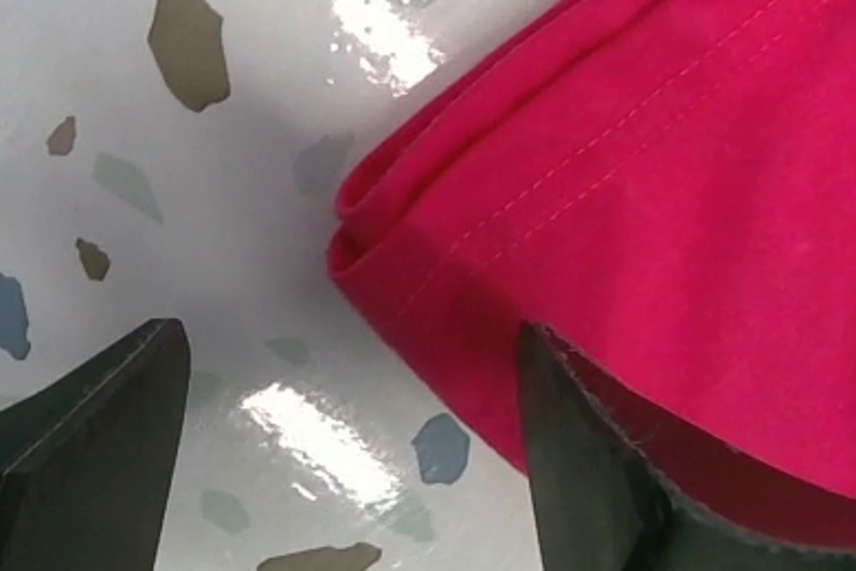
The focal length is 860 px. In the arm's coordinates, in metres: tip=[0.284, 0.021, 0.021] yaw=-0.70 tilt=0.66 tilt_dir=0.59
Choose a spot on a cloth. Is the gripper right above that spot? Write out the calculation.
Cloth: at (773, 165)
Spot straight below the gripper: (337, 317)
Error right in the image ~ 0.084 m
Error up in the image ~ 0.028 m
Image right, in the arm's axes = (cos(yaw), sin(yaw)) = (cos(-0.70), sin(-0.70)) = (0.765, -0.644)
Image up, in the arm's axes = (-sin(yaw), cos(yaw)) = (0.644, 0.765)
Move = error right * image right + error up * image up = 0.084 * (0.765, -0.644) + 0.028 * (0.644, 0.765) = (0.082, -0.033) m
Target = tip + move = (0.284, 0.021) + (0.082, -0.033) = (0.366, -0.012) m
Distance to move = sqrt(0.082**2 + (-0.033)**2) = 0.088 m
Lined up (within 0.02 m)? 0.088 >= 0.02, so no
